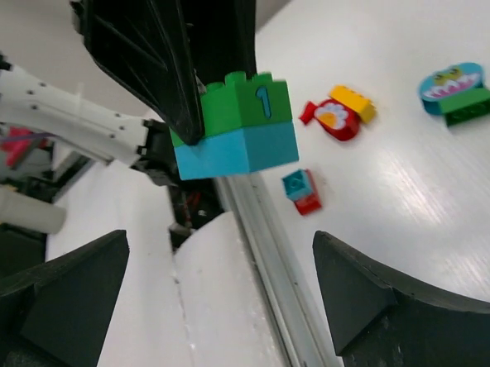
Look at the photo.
If the robot visits the yellow brick at (354, 101) first and then the green brick at (468, 105), which way does it travel between them, left or right?
right

Tallying items from right to left across the image, does the yellow brick at (354, 101) get tallied before the green brick at (468, 105)?
no

